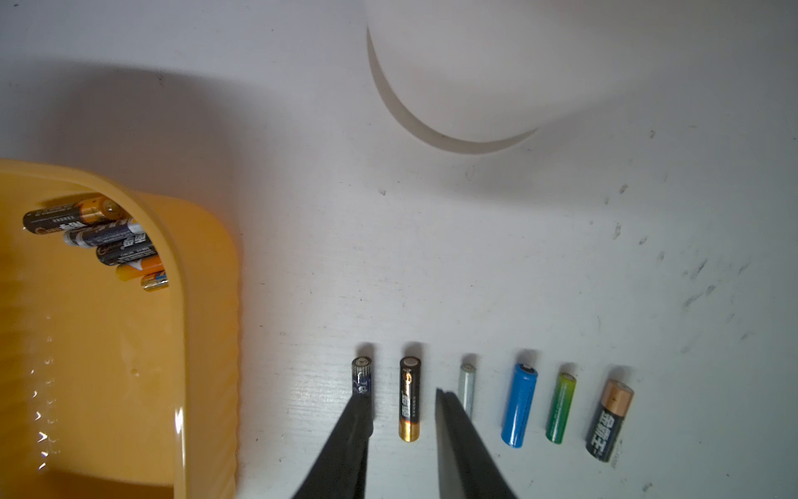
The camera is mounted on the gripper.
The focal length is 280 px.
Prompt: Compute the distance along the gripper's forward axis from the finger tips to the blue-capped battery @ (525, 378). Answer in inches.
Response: Approx. 2.5 inches

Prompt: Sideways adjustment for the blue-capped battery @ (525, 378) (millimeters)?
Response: 79 millimeters right

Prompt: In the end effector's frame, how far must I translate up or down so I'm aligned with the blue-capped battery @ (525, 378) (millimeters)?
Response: 61 millimeters down

